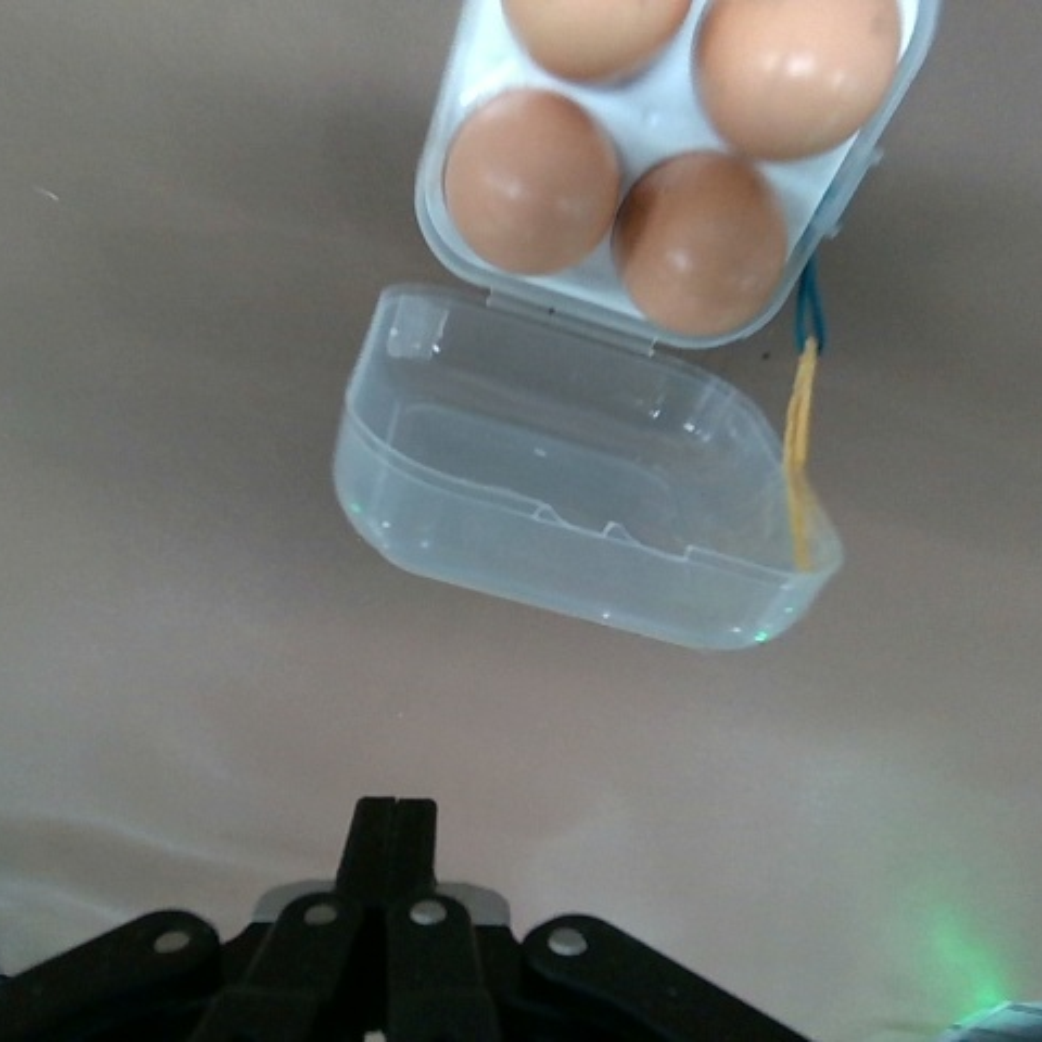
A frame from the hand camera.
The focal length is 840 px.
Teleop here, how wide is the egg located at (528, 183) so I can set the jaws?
4.4 centimeters

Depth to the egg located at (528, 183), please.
19.8 centimeters

